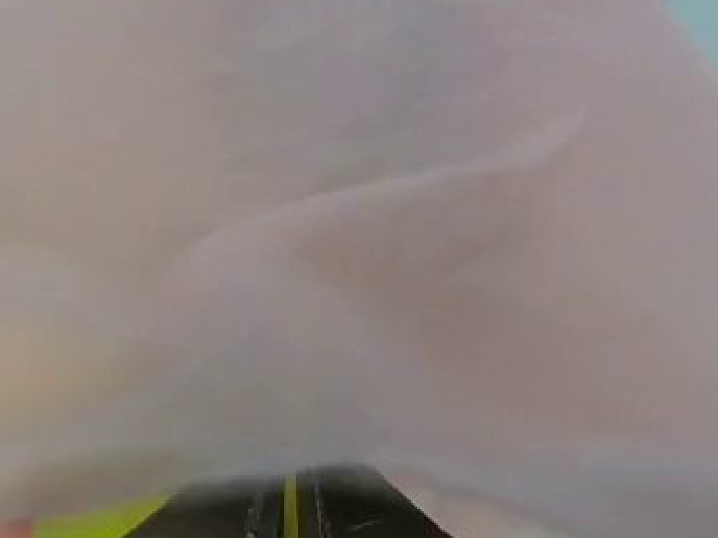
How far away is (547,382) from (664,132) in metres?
0.069

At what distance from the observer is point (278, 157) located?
20.6 cm

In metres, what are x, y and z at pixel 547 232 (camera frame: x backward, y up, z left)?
(-0.201, 0.009, -0.044)

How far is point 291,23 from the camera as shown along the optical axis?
0.208m

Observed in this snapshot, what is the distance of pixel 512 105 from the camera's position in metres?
0.205

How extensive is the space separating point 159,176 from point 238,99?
28 millimetres

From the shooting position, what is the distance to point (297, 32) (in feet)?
0.681

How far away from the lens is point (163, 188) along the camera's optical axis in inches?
8.09

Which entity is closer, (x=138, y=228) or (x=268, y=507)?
(x=268, y=507)

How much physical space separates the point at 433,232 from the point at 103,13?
0.100 m

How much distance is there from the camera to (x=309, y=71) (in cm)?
20.7

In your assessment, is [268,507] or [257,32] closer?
[268,507]

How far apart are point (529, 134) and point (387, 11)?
0.152 feet

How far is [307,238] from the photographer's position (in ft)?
0.651

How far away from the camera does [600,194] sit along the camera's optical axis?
204mm

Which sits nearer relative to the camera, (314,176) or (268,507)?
(268,507)

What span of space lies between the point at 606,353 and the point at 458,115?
0.220 ft

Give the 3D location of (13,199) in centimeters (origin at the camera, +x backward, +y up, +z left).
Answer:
(-20.4, 1.8, 8.8)

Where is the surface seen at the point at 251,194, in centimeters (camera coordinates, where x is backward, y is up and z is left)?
(-20.5, 1.9, 2.7)

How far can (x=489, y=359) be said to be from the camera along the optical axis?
0.199 meters

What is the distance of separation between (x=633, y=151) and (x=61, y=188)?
0.142 metres
